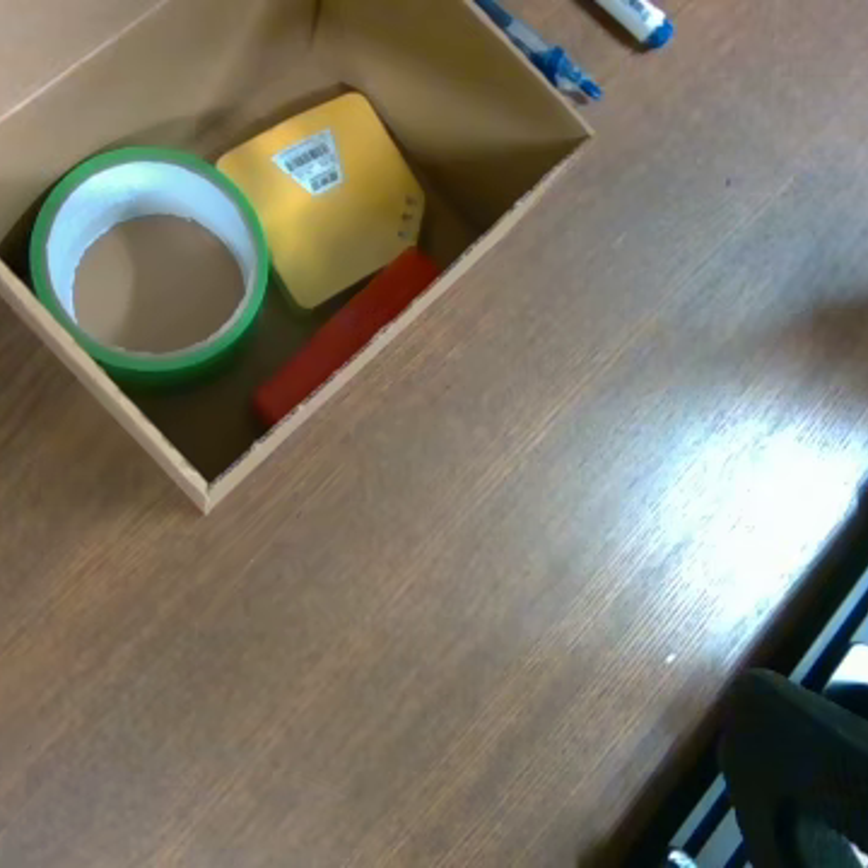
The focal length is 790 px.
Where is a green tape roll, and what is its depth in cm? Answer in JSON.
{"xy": [138, 182], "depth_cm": 31.9}
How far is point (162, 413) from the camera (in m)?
0.34
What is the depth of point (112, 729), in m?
0.32
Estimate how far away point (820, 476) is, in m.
0.39
